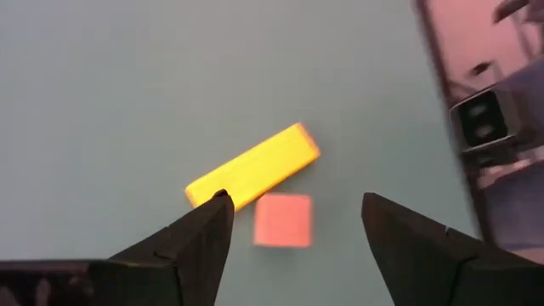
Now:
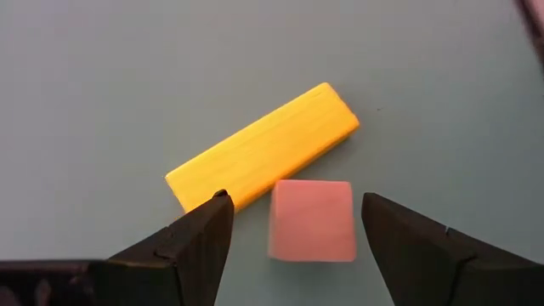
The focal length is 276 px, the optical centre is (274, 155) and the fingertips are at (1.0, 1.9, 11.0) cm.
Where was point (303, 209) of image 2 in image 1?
[280, 213]
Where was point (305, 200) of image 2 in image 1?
[282, 207]
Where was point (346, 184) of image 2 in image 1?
[308, 196]
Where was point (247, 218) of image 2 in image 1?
[240, 217]
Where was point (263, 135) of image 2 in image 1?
[254, 160]
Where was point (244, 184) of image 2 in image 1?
[241, 194]
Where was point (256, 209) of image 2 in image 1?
[246, 212]
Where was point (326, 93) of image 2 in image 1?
[299, 130]
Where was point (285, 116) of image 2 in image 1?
[270, 146]
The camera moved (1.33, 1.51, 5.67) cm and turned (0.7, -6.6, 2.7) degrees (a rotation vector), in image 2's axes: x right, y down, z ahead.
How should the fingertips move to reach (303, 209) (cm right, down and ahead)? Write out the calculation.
Match in image 1: (280, 213)
Lens distortion: small
Without the rotation = (280, 213) rotated by (-0.7, 6.6, -2.7) degrees = (315, 216)
Parallax in x = 315 - 303 = 12 px
Pixels from centre = 315 - 274 = 41 px
Depth = (focal length * move right - pixels from centre * move ahead) / parallax = (276 * 1.33 - 41 * 5.67) / 12 = (367.08 - 232.47) / 12 = 134.61 / 12 = 11.2 cm
Right of the camera = (x - centre x) * depth / focal length = (303 - 274) * 11.2 / 276 = 1.2 cm
Down from the camera = (y - centre y) * depth / focal length = (209 - 155) * 11.2 / 276 = 2.2 cm
Offset = (right, down, depth) - fingertips = (1.2, 2.2, 11.2) - (1.0, 1.9, 11.0) = (0.2, 0.3, 0.2) cm
If I closed now, would that point be between the fingertips? yes
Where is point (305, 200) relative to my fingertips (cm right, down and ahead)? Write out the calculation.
Match in image 1: (282, 207)
Lens distortion: small
Without the rotation = (282, 207) rotated by (-0.7, 6.6, -2.7) degrees = (317, 210)
Parallax in x = 317 - 305 = 12 px
Pixels from centre = 317 - 274 = 43 px
Depth = (focal length * move right - pixels from centre * move ahead) / parallax = (276 * 1.33 - 43 * 5.67) / 12 = (367.08 - 243.81) / 12 = 123.27 / 12 = 10.3 cm
Right of the camera = (x - centre x) * depth / focal length = (305 - 274) * 10.3 / 276 = 1.2 cm
Down from the camera = (y - centre y) * depth / focal length = (200 - 155) * 10.3 / 276 = 1.7 cm
Offset = (right, down, depth) - fingertips = (1.2, 1.7, 10.3) - (1.0, 1.9, 11.0) = (0.2, -0.2, -0.7) cm
If I closed now, would that point be between the fingertips? yes
